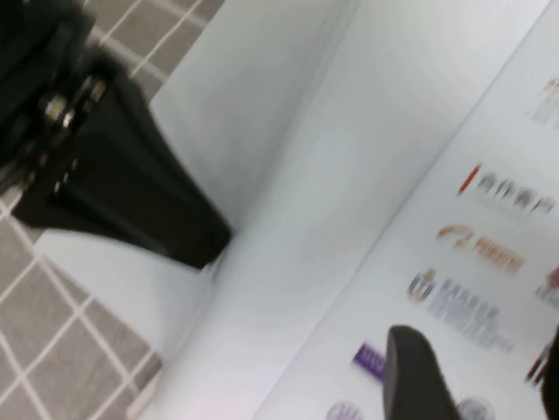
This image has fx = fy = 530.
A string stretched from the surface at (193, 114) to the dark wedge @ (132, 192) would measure eleven centimetres.
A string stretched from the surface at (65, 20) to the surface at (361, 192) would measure twelve centimetres.
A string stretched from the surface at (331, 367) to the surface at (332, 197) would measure seven centimetres.
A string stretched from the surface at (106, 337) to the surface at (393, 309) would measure fifteen centimetres.
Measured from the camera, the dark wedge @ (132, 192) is twenty centimetres away.
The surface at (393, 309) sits seventeen centimetres from the camera.
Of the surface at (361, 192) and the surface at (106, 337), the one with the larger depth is the surface at (106, 337).
